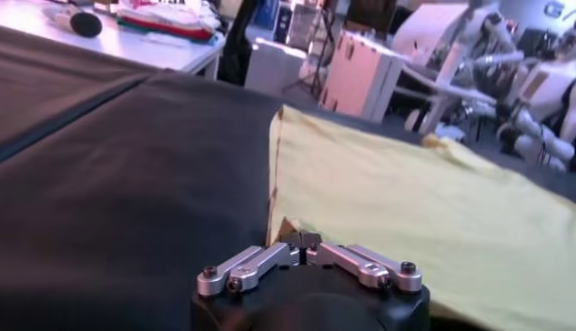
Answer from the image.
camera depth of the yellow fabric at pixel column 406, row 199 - 432 mm
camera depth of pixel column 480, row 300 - 295 mm
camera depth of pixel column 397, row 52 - 2644 mm
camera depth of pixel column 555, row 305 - 315 mm
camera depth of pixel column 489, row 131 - 4000 mm
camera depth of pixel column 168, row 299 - 226 mm
